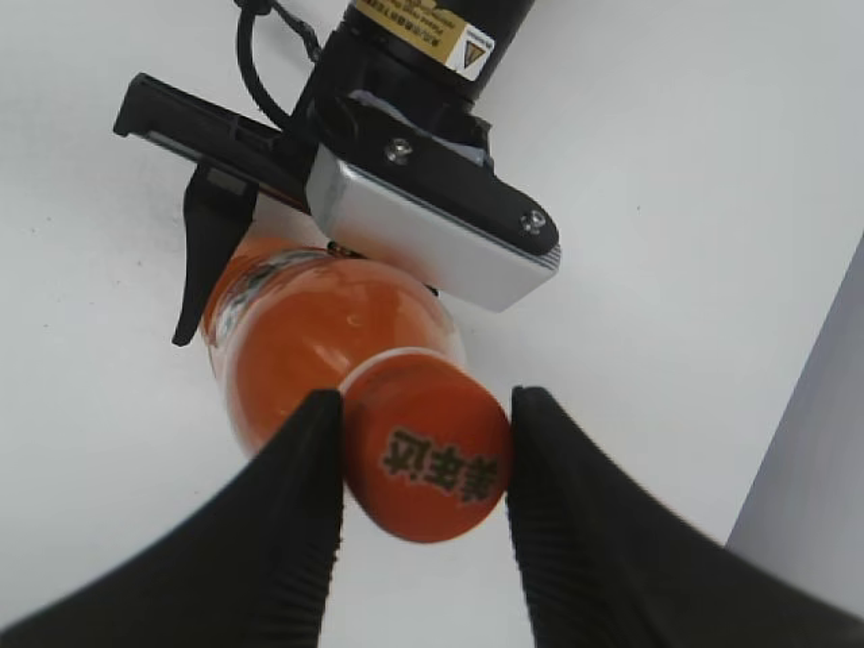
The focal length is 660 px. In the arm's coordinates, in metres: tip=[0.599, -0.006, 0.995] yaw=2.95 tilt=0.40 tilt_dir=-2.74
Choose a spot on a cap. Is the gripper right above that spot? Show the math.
Cap: at (425, 461)
Where the gripper would land: (428, 438)
Error right in the image ≈ -0.006 m
Error up in the image ≈ 0.003 m
Image right, in the arm's axes = (cos(yaw), sin(yaw)) = (cos(2.95), sin(2.95)) = (-0.982, 0.190)
Image up, in the arm's axes = (-sin(yaw), cos(yaw)) = (-0.190, -0.982)
Move = error right × image right + error up × image up = -0.006 × (-0.982, 0.190) + 0.003 × (-0.190, -0.982) = (0.005, -0.004) m
New position = tip + move = (0.599, -0.006) + (0.005, -0.004) = (0.604, -0.010) m
Distance to move = √(0.005² + (-0.004)²) = 0.006 m
Lined up (within 0.02 m)? 0.006 < 0.02, so yes
